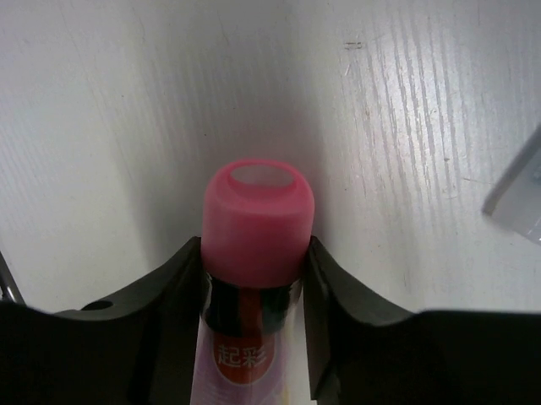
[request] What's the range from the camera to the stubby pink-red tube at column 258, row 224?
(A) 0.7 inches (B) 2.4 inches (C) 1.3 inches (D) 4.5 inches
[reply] D
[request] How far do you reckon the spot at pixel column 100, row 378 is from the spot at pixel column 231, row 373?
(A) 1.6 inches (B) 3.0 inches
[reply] B
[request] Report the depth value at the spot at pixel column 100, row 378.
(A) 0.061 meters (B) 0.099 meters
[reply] A
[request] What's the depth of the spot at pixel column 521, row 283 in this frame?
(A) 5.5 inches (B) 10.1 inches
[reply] A
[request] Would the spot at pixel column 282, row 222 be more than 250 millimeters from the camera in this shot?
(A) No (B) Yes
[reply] A
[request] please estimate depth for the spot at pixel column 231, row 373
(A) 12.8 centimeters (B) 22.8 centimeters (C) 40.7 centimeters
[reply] A
